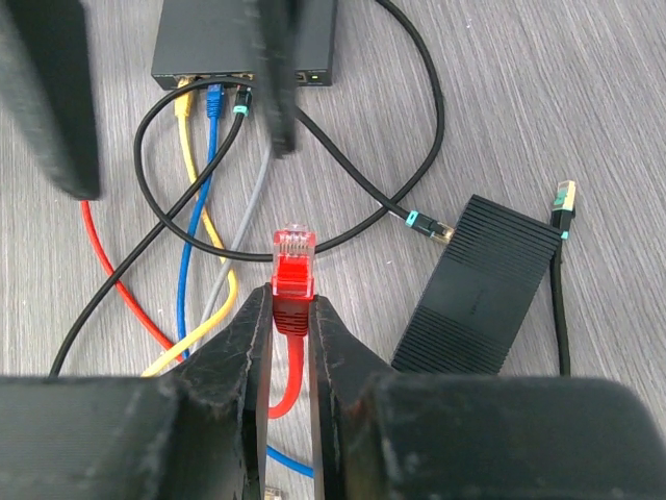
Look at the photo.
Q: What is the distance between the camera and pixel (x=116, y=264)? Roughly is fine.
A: 38 centimetres
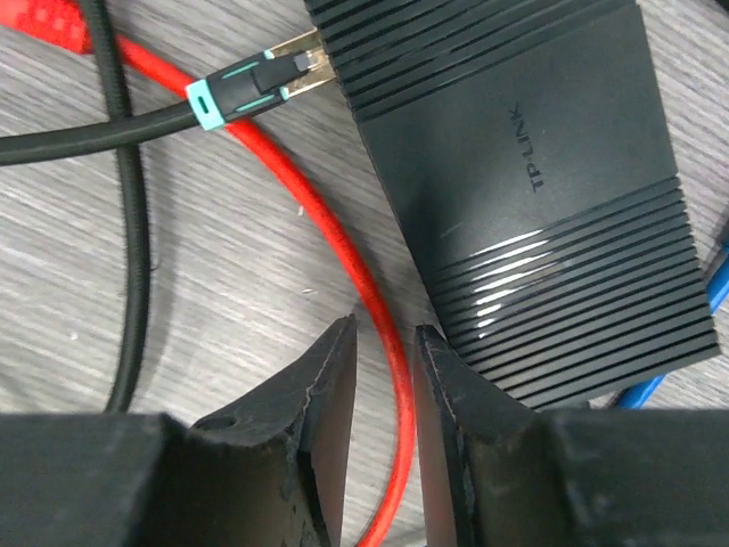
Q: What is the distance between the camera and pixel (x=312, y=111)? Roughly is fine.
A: 14 centimetres
